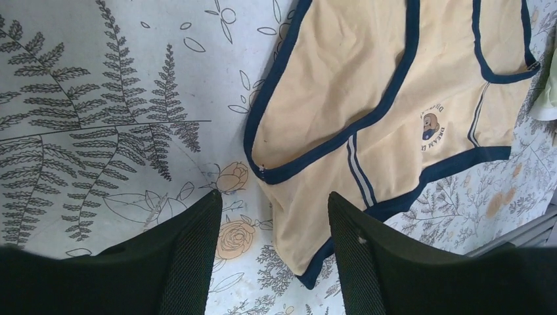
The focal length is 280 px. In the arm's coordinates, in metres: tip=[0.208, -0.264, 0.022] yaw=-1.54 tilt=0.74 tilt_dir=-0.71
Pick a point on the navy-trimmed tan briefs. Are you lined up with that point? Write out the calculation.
Navy-trimmed tan briefs: pixel (368, 85)
Going straight down, the gripper lands at: (264, 187)
Offset right in the picture ≈ 0.077 m
Offset up in the picture ≈ 0.052 m
Picture right, in the arm's axes = (cos(yaw), sin(yaw)) = (cos(-1.54), sin(-1.54)) = (0.031, -1.000)
Picture up, in the arm's axes = (-sin(yaw), cos(yaw)) = (1.000, 0.031)
Move = offset right * picture right + offset up * picture up = 0.077 * (0.031, -1.000) + 0.052 * (1.000, 0.031) = (0.054, -0.075) m
Goal = tip + move = (0.208, -0.264) + (0.054, -0.075) = (0.262, -0.339) m
Length of the move = sqrt(0.054^2 + (-0.075)^2) = 0.092 m
Lined up (within 0.02 m)? 0.092 >= 0.02, so no
